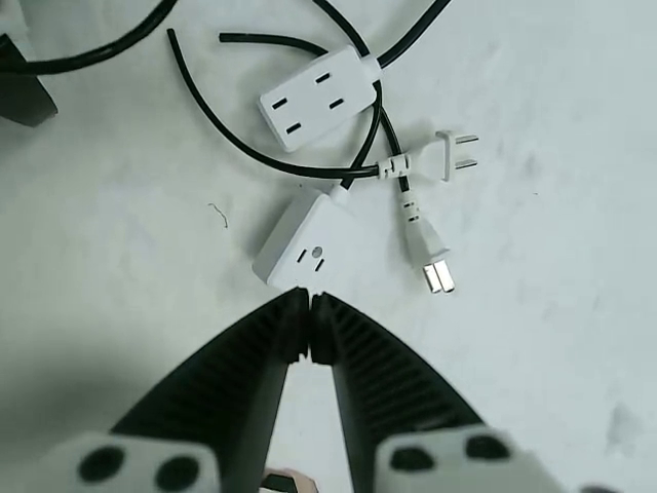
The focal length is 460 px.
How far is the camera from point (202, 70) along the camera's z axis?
0.705 feet

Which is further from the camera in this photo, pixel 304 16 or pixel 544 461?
pixel 544 461

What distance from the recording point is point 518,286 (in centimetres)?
24.5

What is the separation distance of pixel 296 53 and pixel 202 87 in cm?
4.6

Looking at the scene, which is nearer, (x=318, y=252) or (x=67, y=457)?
(x=67, y=457)

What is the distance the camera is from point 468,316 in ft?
0.803

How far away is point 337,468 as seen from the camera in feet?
0.828

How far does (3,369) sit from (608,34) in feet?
1.123

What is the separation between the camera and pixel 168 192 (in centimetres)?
22.2

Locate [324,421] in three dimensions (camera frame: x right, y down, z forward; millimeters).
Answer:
(-8, 93, 247)

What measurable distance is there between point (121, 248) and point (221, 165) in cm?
6.3

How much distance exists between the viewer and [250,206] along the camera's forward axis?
22.7 centimetres

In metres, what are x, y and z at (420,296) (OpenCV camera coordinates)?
(0.042, 0.026, 0.241)

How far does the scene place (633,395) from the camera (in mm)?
261

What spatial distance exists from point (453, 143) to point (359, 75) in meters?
0.052

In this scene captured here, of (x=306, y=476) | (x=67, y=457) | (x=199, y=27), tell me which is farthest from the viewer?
(x=306, y=476)

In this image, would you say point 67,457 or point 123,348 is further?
point 123,348

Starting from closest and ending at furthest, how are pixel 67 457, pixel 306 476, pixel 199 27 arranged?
pixel 67 457
pixel 199 27
pixel 306 476

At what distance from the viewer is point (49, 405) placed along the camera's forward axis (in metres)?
0.234

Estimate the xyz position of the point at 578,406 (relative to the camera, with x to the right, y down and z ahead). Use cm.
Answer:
(13.3, 8.9, 25.9)

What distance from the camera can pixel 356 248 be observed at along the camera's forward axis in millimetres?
234

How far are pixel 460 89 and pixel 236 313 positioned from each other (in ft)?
0.515

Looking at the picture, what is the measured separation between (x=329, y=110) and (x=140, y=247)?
112 mm
